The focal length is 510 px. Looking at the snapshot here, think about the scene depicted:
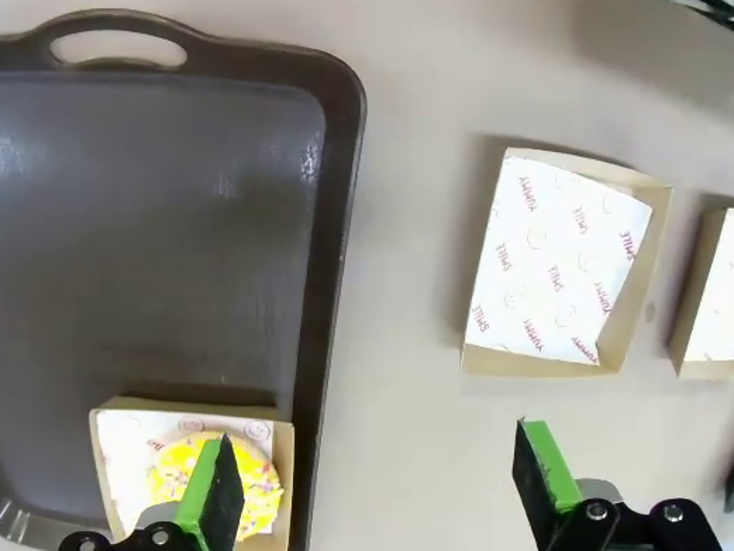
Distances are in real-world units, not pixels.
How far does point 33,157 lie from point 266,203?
151 mm

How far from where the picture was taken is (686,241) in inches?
13.68

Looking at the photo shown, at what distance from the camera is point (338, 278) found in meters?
0.283

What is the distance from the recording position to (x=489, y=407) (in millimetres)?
364

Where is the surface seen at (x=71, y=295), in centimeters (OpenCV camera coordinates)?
(-18.8, 1.2, 28.7)

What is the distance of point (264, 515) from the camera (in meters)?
0.321

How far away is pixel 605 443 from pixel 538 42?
333 millimetres

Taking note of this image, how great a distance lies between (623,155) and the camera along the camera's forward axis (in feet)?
1.040

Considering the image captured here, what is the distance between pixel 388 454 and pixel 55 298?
25.8 centimetres

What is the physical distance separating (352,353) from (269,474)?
0.321 feet

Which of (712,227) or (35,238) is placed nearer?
(35,238)

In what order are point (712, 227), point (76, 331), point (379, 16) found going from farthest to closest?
point (712, 227)
point (76, 331)
point (379, 16)

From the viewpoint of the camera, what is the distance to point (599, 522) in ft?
0.283

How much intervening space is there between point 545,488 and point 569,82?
0.274 metres

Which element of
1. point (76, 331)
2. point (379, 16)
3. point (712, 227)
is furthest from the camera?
point (712, 227)

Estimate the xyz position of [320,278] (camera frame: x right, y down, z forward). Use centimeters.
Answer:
(-2.8, 0.2, 30.3)

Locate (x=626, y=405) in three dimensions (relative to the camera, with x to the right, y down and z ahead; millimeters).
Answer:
(222, 112, 389)

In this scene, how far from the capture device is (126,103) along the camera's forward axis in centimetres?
25.8

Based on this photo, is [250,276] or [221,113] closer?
[221,113]

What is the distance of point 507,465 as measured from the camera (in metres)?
0.387

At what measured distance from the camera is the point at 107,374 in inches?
12.08

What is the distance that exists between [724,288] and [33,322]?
1.763 ft
